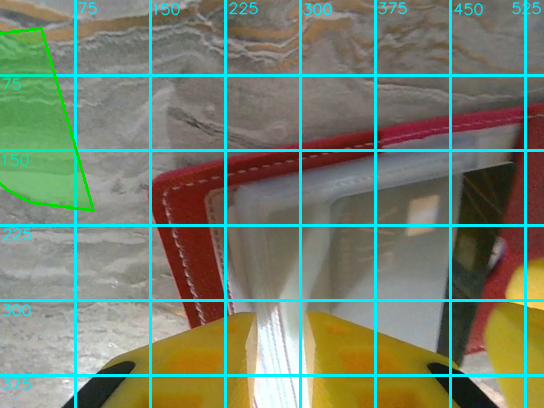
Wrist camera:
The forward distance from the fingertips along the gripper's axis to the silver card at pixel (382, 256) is 0.6 centimetres.
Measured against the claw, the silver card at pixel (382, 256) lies right.
